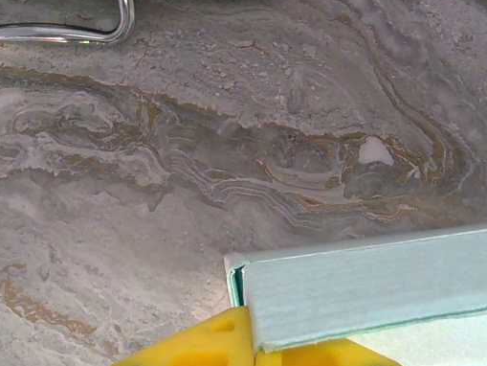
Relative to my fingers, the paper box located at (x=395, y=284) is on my right.
